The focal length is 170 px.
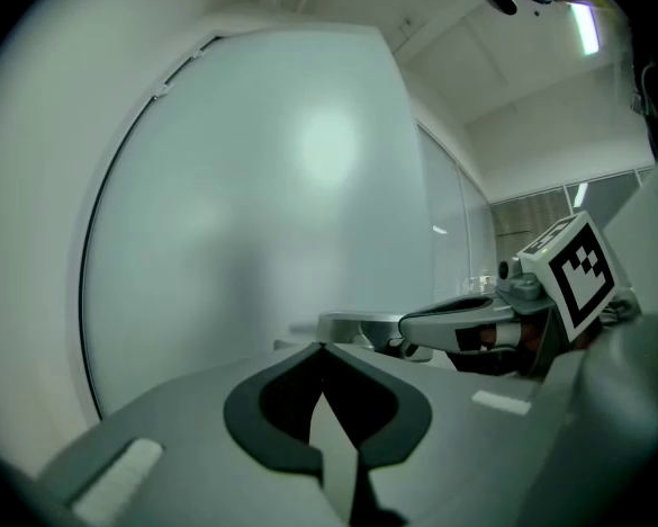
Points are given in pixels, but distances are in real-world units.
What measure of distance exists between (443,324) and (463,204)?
5.556 feet

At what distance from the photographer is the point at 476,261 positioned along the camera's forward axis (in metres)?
1.338

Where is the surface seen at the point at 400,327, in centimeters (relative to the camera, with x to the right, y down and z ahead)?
(7.1, 6.2, 15.5)

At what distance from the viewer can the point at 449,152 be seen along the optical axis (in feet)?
3.939

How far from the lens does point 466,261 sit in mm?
1206

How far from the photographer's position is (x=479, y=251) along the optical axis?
140.8 cm

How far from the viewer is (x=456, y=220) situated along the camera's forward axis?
3.722 ft

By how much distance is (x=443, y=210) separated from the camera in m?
1.025

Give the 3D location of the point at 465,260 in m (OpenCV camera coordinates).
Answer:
(1.116, -0.026, 1.192)

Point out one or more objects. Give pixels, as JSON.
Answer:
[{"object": "glass door", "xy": [264, 205]}, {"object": "handle", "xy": [354, 322]}]

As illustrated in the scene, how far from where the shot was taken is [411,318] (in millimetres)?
153

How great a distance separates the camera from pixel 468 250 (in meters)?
1.242
